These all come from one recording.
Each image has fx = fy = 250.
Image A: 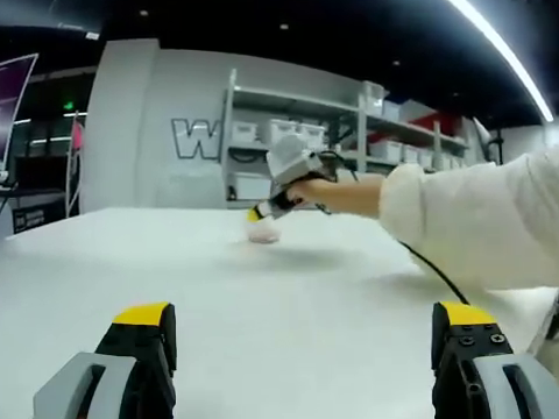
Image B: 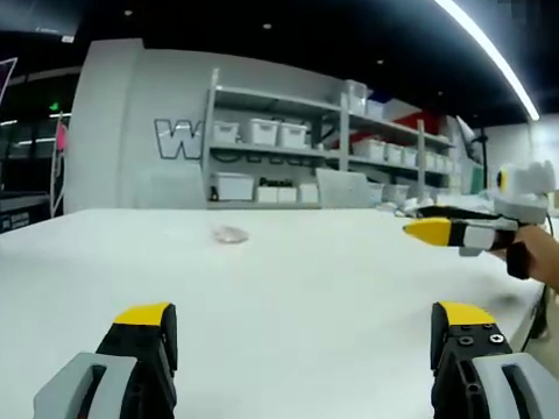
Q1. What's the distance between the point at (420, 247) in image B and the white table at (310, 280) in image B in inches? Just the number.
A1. 13.4

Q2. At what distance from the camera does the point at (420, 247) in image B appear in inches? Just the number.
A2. 20.0

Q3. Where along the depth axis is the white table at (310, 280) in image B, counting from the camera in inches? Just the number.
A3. 12.7

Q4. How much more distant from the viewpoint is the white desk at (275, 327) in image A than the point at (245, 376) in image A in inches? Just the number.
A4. 2.6

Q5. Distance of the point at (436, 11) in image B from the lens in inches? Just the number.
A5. 62.3

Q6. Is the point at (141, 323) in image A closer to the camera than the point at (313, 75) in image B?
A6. yes

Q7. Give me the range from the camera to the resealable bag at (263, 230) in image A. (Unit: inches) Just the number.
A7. 20.3

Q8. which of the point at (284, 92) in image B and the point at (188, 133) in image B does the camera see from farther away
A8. point at (284, 92) in image B

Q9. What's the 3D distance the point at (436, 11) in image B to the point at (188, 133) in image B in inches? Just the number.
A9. 125.5

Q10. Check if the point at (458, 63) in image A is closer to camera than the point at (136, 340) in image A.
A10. no

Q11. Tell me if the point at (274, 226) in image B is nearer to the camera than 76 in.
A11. yes

